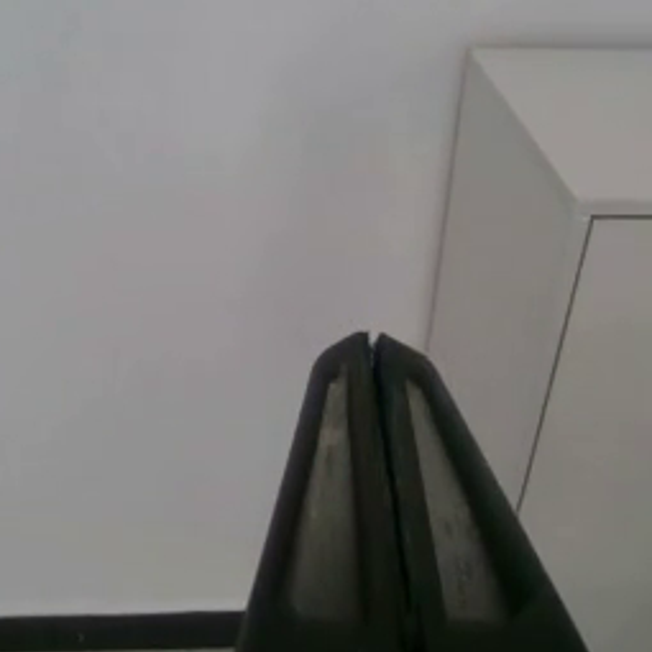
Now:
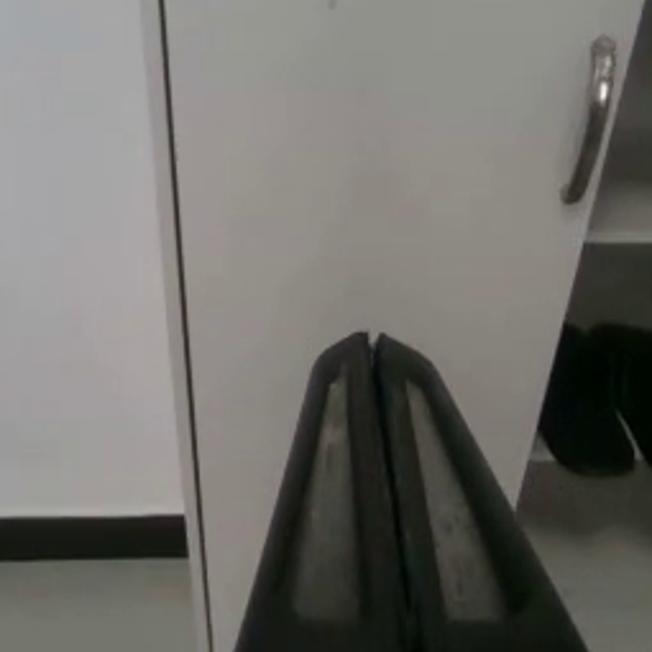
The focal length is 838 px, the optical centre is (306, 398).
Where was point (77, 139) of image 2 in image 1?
[331, 292]
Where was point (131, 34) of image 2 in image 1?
[398, 206]
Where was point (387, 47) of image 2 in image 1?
out of view
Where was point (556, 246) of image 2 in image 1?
out of view
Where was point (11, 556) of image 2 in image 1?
[199, 643]
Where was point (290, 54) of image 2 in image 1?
out of view
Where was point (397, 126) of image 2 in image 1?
out of view
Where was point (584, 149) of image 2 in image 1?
out of view
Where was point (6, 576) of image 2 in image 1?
out of view
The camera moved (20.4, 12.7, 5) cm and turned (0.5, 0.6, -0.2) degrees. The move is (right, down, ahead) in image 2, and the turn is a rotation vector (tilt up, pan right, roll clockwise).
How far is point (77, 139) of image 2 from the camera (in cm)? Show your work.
Same point in image 1: (331, 292)
Lens distortion: small
Corrected for the turn = (331, 292) rotated by (-0.5, -0.6, 0.2) degrees = (323, 300)
Disparity in x = 323 - 77 = 246 px
Pixels from centre = 323 - 306 = 17 px
Depth = (focal length * move right - pixels from centre * move ahead) / disparity = (838 * 20.4 - 17 * 5) / 246 = (17095.2 - 85) / 246 = 17010.2 / 246 = 69.1 cm
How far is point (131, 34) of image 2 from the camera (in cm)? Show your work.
Same point in image 1: (398, 206)
Lens distortion: small
Corrected for the turn = (398, 206) rotated by (-0.5, -0.6, 0.2) degrees = (390, 214)
Disparity in x = 390 - 131 = 259 px
Pixels from centre = 390 - 306 = 84 px
Depth = (focal length * move right - pixels from centre * move ahead) / disparity = (838 * 20.4 - 84 * 5) / 259 = (17095.2 - 420) / 259 = 16675.2 / 259 = 64.4 cm
